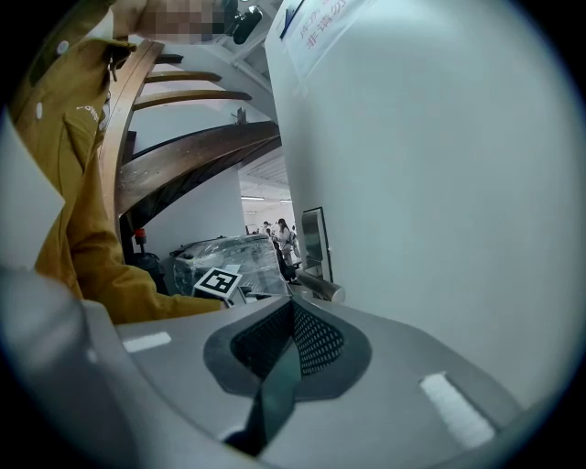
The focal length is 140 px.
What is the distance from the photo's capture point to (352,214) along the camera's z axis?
0.610 ft

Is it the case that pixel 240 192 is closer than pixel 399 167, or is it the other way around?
pixel 399 167

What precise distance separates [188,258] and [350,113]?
957mm

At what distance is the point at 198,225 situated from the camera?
1686 mm

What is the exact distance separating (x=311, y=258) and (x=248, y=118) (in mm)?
3356

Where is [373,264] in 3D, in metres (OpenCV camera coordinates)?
(0.105, 0.042, 0.167)

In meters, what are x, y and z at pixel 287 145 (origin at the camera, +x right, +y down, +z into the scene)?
(-0.015, -0.219, 0.313)

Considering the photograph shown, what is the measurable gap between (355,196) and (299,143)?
0.182 metres

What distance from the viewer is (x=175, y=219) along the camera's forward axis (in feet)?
4.670

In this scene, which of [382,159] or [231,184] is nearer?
[382,159]

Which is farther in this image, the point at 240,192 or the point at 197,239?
the point at 240,192

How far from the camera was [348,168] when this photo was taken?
17.6 centimetres

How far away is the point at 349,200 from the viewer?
0.187 m

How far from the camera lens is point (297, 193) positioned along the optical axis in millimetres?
314

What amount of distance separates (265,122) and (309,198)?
148.5 centimetres

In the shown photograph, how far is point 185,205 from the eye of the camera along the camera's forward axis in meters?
1.547

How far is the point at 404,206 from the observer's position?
121 millimetres
